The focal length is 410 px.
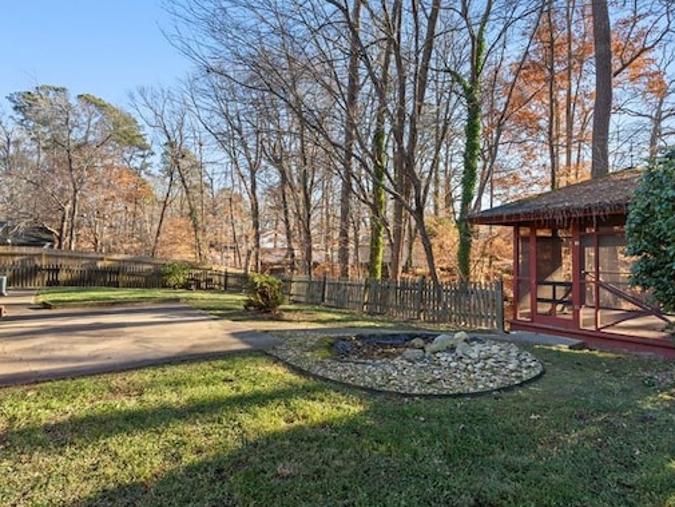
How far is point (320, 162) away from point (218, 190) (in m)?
19.1

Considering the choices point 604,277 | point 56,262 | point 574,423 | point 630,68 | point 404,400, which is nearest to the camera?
point 574,423

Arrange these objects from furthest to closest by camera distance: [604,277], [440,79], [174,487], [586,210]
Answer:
[440,79], [604,277], [586,210], [174,487]

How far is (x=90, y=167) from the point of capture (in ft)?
77.4

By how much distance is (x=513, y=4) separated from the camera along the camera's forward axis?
9.52m

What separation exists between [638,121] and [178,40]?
15.0 meters

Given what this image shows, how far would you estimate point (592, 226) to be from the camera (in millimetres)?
7688

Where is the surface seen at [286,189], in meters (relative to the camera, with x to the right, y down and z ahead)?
(-2.77, -3.57, 23.15)

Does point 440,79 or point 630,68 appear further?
point 630,68

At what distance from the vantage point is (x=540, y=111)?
15942mm

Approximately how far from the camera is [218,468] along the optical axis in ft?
8.83

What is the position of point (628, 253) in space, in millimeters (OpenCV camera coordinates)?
(3873, 0, 5279)

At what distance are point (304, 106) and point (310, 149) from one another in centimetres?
734

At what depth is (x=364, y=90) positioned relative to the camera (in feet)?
37.5

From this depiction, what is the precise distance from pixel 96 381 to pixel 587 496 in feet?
14.9

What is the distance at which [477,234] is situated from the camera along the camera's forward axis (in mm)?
16529

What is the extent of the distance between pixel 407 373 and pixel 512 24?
9756mm

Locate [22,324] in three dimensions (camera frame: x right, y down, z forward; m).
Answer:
(-5.84, 1.31, 8.07)

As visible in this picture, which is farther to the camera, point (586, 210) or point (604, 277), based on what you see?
point (604, 277)

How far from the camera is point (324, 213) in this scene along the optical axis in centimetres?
2473

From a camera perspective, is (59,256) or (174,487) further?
(59,256)

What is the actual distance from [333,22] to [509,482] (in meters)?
9.10

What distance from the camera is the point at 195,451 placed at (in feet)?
9.58
